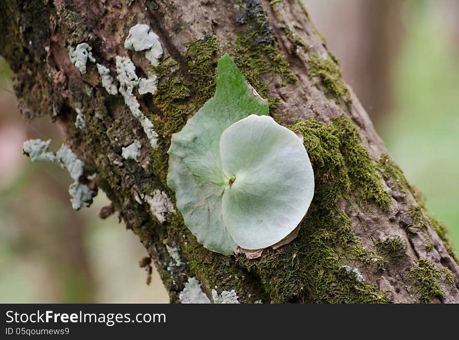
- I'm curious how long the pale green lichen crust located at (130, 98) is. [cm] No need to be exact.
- ~5 centimeters.
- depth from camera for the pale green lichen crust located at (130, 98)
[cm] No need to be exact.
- ~28 centimeters.
